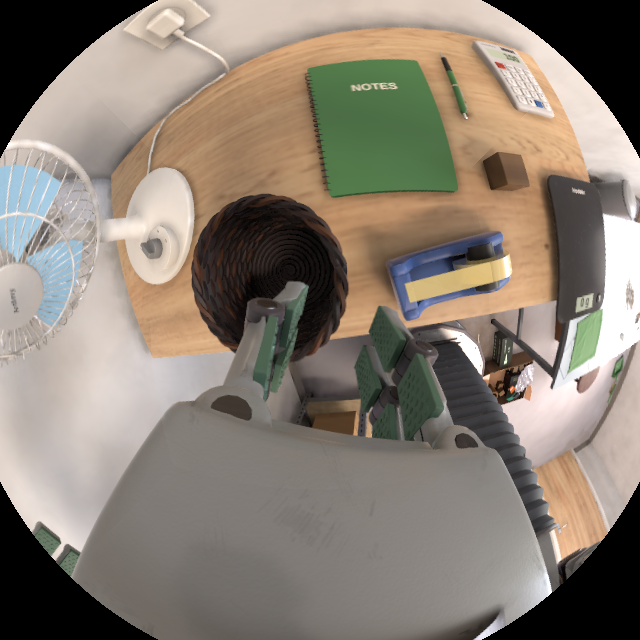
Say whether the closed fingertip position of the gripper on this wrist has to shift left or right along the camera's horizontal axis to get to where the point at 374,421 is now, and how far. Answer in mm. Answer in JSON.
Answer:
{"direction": "right", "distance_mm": 21}

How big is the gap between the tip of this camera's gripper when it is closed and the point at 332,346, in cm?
109.6

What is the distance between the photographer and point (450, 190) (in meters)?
0.18

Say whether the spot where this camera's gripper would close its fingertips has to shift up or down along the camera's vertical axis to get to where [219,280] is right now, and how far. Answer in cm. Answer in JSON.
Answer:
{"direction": "up", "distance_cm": 5.7}

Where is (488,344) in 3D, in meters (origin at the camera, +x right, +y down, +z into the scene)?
(1.002, 0.146, 1.006)

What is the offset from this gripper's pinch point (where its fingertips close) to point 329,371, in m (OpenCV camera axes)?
(0.049, 0.298, 1.150)

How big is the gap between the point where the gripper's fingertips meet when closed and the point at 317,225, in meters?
0.08

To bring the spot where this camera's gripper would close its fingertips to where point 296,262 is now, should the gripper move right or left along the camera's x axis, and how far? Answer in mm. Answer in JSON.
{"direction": "left", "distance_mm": 36}

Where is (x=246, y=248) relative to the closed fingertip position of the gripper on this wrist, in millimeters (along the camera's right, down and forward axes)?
(-96, -98, 109)

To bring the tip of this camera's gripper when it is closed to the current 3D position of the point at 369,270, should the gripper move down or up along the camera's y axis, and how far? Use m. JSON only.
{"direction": "up", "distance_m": 0.071}

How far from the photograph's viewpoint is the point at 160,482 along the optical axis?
1.8 cm

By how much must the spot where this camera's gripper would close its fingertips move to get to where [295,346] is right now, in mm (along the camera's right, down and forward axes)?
(-31, 12, 73)

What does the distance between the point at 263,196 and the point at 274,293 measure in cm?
14.2

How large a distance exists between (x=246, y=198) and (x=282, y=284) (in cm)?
12.8

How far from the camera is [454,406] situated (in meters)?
0.49

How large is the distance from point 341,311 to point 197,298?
5.61 inches

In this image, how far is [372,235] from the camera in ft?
0.75

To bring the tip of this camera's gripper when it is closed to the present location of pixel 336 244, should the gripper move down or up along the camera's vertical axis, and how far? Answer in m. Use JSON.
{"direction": "up", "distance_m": 0.068}

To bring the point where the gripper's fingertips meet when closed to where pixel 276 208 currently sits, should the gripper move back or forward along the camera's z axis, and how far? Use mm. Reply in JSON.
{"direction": "forward", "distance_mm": 30}

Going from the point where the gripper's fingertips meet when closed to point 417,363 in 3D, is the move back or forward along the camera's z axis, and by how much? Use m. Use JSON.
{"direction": "back", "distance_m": 0.049}
